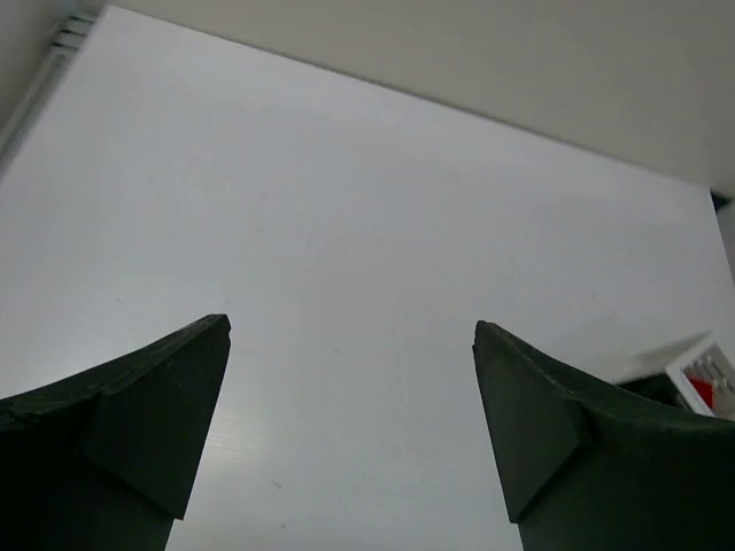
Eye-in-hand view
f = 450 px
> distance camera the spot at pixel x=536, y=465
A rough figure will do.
9 cm
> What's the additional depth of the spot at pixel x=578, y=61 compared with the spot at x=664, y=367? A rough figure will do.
15 cm
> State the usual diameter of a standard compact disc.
A standard compact disc is 12 centimetres across.
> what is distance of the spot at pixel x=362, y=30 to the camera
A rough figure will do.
65 cm
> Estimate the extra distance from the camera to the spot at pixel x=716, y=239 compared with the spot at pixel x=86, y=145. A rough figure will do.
23 cm
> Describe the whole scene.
A dimly lit, mostly bare white surface fills the view, with a plain pale surface along its far edge. Two dark gripper fingers reach in from the bottom corners. At the right edge, partly hidden by a finger, is a white-edged object with something red in it.
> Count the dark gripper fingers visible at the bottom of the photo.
Two fingers.
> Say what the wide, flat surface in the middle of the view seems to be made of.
It seems to be a smooth, painted or laminated board, though the exact material is hard to tell.
